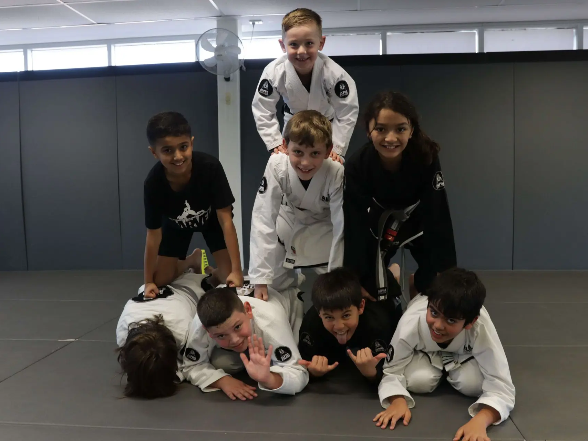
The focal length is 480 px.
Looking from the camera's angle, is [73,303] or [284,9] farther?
[284,9]

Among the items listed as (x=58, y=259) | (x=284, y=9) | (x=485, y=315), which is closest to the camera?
(x=485, y=315)

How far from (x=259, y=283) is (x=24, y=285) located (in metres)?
3.79

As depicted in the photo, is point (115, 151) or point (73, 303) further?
point (115, 151)

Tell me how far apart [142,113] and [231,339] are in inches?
178

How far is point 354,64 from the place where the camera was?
5579 mm

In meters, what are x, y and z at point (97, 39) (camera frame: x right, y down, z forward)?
(-2.61, -2.40, 6.36)

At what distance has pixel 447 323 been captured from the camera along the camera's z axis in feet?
6.08

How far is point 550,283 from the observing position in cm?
475

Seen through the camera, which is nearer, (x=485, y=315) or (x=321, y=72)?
(x=485, y=315)

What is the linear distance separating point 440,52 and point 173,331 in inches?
198

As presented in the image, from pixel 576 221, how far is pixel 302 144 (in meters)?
4.56

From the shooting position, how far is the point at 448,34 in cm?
595

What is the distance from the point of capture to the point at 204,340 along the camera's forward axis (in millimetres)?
2259

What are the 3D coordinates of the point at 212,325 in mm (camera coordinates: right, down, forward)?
(-351, 451, 2049)

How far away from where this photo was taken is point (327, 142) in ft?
7.71

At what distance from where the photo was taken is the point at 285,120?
3.10 m

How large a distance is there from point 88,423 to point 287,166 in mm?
1494

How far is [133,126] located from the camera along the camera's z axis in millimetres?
5916

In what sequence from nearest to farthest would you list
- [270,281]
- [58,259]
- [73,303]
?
[270,281] < [73,303] < [58,259]

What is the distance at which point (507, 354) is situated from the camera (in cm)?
265

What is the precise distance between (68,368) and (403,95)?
7.28ft

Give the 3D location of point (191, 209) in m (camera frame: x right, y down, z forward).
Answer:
(-0.62, -0.07, 2.88)
